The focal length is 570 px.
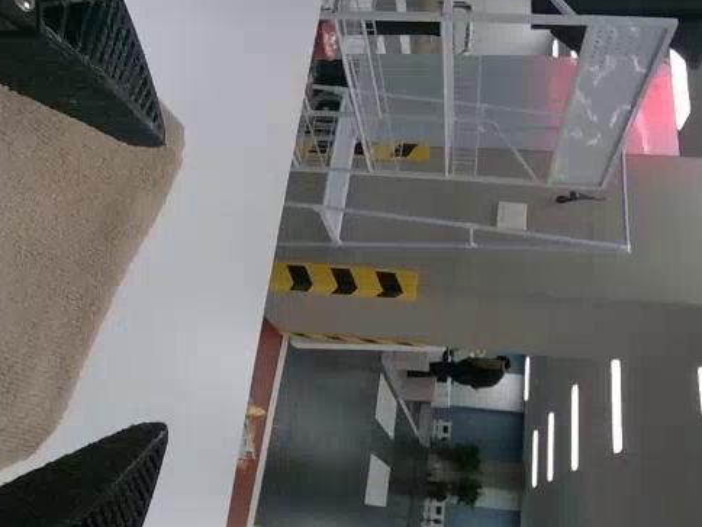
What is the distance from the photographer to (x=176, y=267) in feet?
1.485

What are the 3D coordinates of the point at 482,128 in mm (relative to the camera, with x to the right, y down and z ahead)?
(568, -583, 2454)

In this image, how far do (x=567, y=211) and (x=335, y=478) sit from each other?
3427 mm

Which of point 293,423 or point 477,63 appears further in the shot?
point 293,423

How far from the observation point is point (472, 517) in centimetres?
1131.7

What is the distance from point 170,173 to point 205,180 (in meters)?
0.177

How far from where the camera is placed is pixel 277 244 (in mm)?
2439

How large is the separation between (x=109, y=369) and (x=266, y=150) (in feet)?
1.037

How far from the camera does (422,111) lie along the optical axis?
2.553 meters

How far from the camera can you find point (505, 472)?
11480mm

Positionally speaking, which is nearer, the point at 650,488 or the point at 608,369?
the point at 650,488

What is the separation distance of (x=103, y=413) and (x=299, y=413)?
3.473 metres

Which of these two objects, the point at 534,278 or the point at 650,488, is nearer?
the point at 534,278

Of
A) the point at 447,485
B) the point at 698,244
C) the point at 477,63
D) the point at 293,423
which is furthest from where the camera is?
the point at 447,485

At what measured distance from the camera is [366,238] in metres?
2.422

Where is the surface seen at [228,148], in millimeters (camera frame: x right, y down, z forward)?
(-110, -104, 531)

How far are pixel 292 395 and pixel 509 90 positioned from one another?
7.162ft

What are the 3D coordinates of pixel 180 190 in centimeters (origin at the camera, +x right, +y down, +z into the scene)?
(-13.2, -5.6, 45.5)

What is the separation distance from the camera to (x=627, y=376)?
579.3 centimetres

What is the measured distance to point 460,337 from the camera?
9.053ft

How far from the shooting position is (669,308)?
2.106m

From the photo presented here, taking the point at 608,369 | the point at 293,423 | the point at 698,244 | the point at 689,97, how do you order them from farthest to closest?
the point at 608,369
the point at 689,97
the point at 293,423
the point at 698,244

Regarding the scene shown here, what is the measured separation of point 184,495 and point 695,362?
278.8 cm
